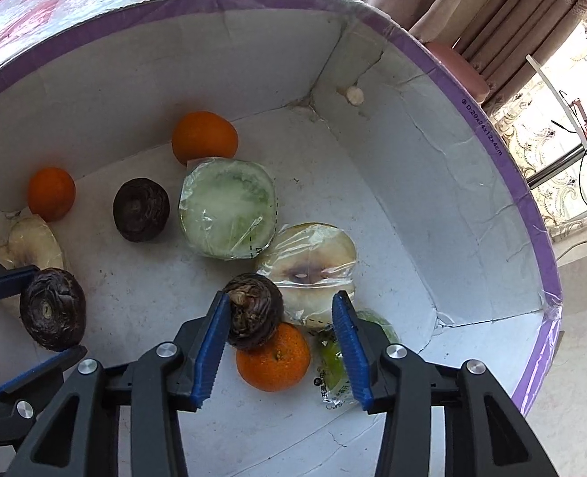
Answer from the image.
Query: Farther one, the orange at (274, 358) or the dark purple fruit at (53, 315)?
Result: The orange, it's more distant.
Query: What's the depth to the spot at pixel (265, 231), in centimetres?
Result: The spot at pixel (265, 231) sits about 15.4 centimetres away.
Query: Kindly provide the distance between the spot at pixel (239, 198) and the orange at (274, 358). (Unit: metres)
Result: I'd say 0.089 metres.
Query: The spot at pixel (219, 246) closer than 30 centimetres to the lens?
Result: yes
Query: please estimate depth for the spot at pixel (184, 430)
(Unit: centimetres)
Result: Its depth is about 12.8 centimetres.
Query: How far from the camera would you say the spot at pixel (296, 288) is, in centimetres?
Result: Roughly 14.8 centimetres from the viewpoint.
